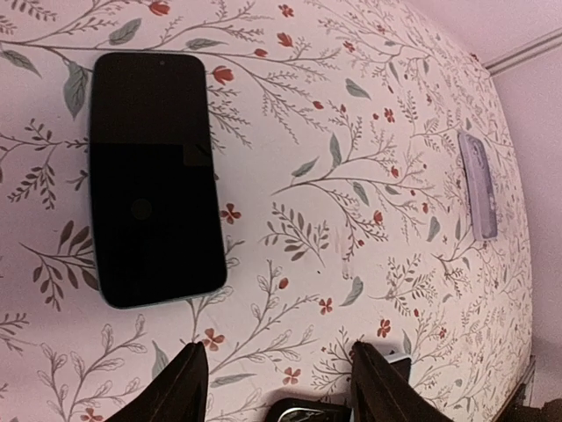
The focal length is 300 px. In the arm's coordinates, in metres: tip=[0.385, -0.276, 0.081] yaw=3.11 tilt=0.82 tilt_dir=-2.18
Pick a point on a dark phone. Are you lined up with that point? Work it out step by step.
Dark phone: at (154, 175)
Where the gripper would land if it went straight down: (210, 322)
Gap right in the image ≈ -0.038 m
Gap up in the image ≈ 0.079 m
Image right, in the arm's axes = (cos(yaw), sin(yaw)) = (cos(3.11), sin(3.11)) = (-1.000, 0.032)
Image up, in the arm's axes = (-sin(yaw), cos(yaw)) = (-0.032, -1.000)
Move = gap right × image right + gap up × image up = -0.038 × (-1.000, 0.032) + 0.079 × (-0.032, -1.000) = (0.035, -0.080) m
Goal = tip + move = (0.385, -0.276) + (0.035, -0.080) = (0.420, -0.356) m
Length of the move = √(0.035² + (-0.080)²) = 0.087 m
Lined up (within 0.02 m)? 0.087 ≥ 0.02, so no
